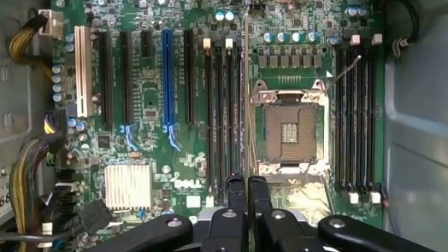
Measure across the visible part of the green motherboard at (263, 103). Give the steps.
Real size ≈ 30.8 cm
Edges: (67, 118), (382, 94)
Size in the image = √((382 - 67)² + (118 - 94)²) = 316 px
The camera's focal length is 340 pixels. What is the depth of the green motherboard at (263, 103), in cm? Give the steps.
Distance from the camera = focal length · real size / size in the image = 340 · 30.8 / 316 = 33.1 cm
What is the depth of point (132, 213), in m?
0.34
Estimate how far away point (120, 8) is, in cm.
32.7
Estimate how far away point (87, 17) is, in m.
0.33
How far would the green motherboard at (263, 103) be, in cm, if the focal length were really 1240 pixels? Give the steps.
Distance from the camera = focal length · real size / size in the image = 1240 · 30.8 / 316 = 120.9 cm
